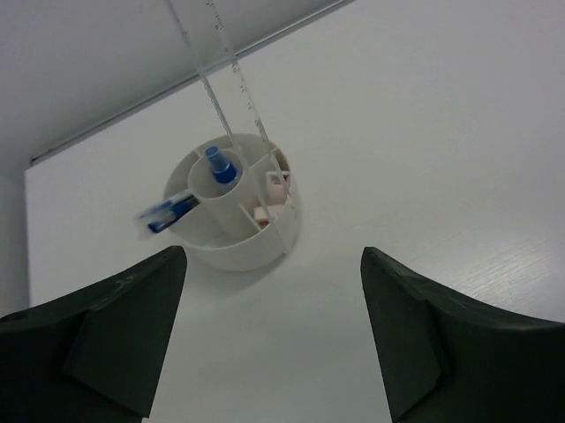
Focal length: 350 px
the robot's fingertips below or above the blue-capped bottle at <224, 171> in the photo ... below
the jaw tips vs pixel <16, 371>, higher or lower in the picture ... higher
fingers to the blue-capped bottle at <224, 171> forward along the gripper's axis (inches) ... 6.2
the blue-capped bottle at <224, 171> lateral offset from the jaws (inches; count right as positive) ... -2.0
